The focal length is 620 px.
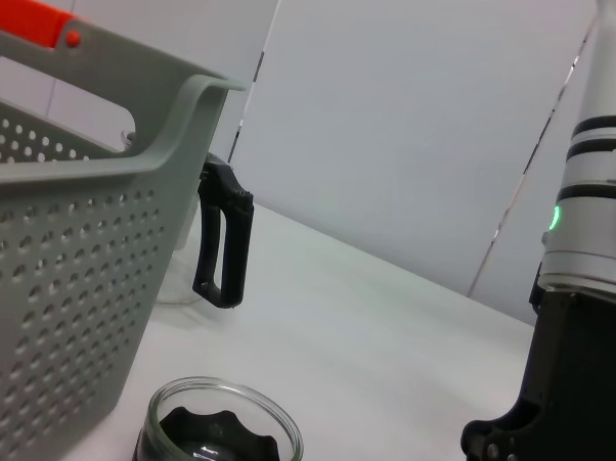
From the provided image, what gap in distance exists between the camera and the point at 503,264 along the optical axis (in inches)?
33.58

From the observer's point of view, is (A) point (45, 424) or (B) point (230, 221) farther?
(B) point (230, 221)

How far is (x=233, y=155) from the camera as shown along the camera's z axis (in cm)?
93.4

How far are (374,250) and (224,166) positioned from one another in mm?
456

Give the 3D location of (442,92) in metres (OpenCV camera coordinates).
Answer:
(0.180, -0.185, 0.840)

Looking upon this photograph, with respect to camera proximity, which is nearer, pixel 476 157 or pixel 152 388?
pixel 152 388

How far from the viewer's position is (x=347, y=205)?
0.899 metres

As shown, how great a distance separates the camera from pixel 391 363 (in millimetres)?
540

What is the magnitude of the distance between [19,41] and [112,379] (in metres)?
0.207

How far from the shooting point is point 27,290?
0.691 ft

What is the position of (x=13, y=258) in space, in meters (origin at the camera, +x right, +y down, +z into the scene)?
(-0.093, 0.009, 0.198)

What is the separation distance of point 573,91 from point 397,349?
1.459 feet

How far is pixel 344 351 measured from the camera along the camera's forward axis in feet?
1.736

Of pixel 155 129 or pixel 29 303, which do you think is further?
pixel 155 129

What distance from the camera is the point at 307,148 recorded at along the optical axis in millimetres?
902

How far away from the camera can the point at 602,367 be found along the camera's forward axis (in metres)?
0.263

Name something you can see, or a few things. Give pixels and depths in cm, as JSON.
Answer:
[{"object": "teacup", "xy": [219, 431], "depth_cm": 31.7}, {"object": "bin wall", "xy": [72, 289], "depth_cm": 23.5}]

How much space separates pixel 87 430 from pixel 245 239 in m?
0.197
